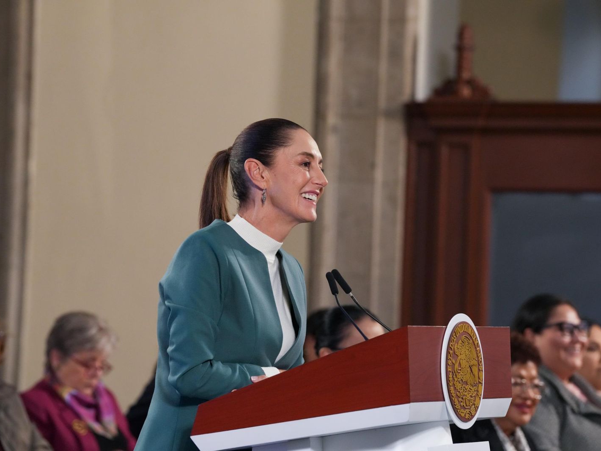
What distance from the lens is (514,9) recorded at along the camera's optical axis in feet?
59.6

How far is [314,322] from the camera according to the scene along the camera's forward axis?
7672 millimetres

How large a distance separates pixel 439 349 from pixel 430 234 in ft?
31.2

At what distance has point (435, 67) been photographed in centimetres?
1467

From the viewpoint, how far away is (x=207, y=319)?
4.07m

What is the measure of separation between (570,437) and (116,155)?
17.6 ft

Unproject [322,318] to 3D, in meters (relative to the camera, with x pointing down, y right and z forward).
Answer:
(0.36, 0.08, 7.50)

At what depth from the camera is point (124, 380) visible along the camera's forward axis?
13108 mm

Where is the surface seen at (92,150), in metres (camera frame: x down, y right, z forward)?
(-0.51, -1.41, 13.34)

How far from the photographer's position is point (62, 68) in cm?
1345

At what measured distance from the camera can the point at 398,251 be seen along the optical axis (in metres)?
13.0

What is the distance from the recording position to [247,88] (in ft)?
43.2

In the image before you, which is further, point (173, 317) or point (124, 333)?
point (124, 333)

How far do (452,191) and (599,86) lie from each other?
6.01 m

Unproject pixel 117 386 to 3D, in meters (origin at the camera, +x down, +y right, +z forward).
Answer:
(1.07, -1.22, 13.12)

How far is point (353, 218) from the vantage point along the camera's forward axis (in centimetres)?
1288

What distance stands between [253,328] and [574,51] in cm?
1450

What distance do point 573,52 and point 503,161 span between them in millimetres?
5309

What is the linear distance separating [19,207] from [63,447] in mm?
3452

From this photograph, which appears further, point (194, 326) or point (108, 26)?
point (108, 26)
